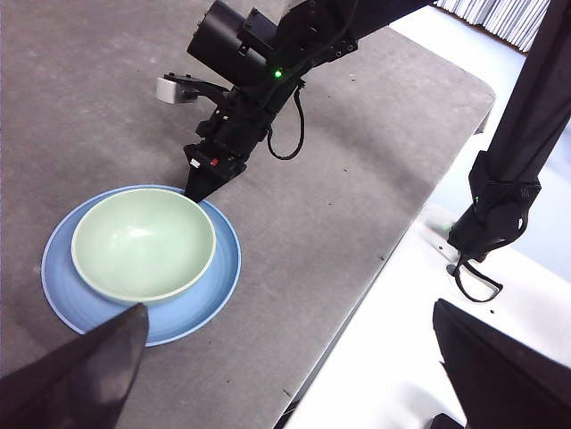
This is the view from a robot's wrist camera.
(1) Can you tell how much farther the camera is from point (x=344, y=270) than from point (x=323, y=351)? Round it.
Solution: About 7 cm.
(2) I want to know how far the plate near (x=227, y=258) is from the camera. Round it.
Solution: About 47 cm.
(3) I want to know how far the black stand near (x=499, y=197) is from the camera. Round it.
Solution: About 48 cm.
(4) closer to camera: point (x=441, y=73) or point (x=49, y=185)?
Solution: Point (x=49, y=185).
